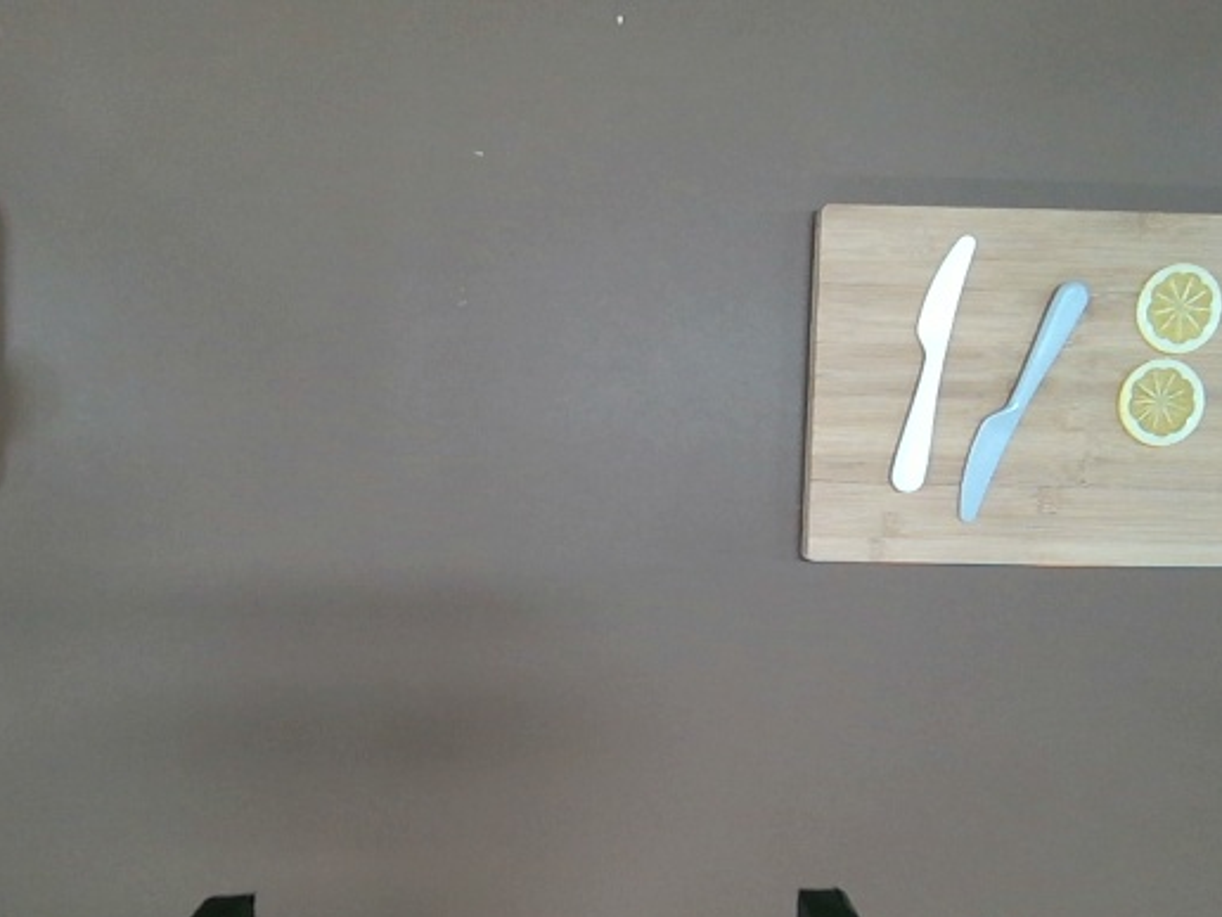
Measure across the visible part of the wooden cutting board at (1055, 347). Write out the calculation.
True span ≈ 23.8 cm
Endpoints: (1050, 561), (1059, 211)
Span in the image = sqrt((1059 - 1050)^2 + (561 - 211)^2) = 350 px
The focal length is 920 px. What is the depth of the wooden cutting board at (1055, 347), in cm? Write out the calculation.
Depth = focal length * true span / span in the image = 920 * 23.8 / 350 = 62.6 cm
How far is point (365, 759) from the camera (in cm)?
65.8
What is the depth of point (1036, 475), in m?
0.634
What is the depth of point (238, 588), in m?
0.642
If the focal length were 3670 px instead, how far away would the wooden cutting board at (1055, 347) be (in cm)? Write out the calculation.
Depth = focal length * true span / span in the image = 3670 * 23.8 / 350 = 249.6 cm
